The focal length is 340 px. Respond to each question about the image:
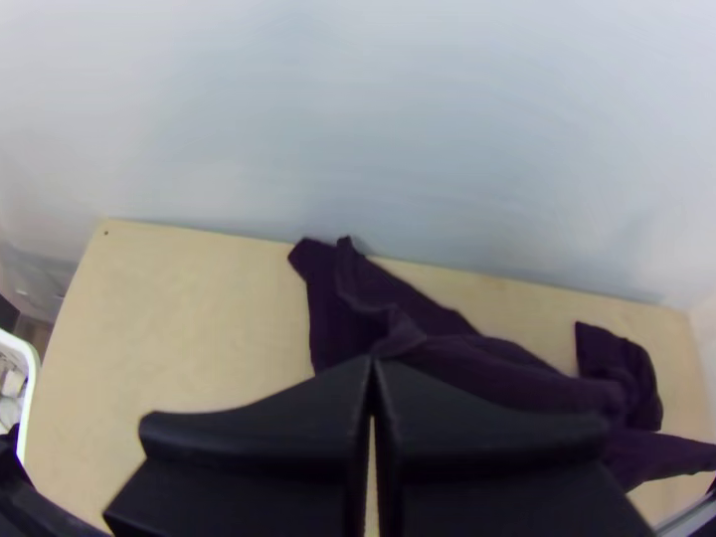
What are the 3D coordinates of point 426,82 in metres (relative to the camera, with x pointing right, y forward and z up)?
(0.061, 0.277, 0.171)

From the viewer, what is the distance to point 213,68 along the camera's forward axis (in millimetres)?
257

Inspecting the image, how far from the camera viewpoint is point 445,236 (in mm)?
456

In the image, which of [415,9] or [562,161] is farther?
[562,161]

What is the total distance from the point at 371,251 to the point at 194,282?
0.797 ft

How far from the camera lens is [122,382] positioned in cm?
30.7

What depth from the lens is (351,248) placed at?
1.486ft

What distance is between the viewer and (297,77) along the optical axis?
0.275 meters

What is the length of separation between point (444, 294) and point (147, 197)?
419mm

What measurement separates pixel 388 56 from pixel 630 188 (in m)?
0.365

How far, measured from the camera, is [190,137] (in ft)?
1.059

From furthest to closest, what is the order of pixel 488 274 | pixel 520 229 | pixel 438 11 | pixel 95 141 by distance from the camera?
pixel 488 274 > pixel 520 229 > pixel 95 141 > pixel 438 11

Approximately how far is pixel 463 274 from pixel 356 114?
26.8 cm

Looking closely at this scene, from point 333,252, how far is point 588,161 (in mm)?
345

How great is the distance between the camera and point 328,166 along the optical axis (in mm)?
366

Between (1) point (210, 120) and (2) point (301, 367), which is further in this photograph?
(2) point (301, 367)

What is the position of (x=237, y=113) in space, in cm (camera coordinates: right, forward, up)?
(-12.2, 30.4, 15.4)

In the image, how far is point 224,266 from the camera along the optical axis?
1.344ft

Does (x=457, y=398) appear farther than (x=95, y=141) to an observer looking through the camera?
No

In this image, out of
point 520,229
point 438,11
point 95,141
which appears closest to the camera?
point 438,11

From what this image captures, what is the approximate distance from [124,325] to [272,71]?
32.8 centimetres

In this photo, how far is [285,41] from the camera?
0.243 metres

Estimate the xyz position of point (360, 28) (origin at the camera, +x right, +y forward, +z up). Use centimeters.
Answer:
(0.0, 23.5, 19.9)
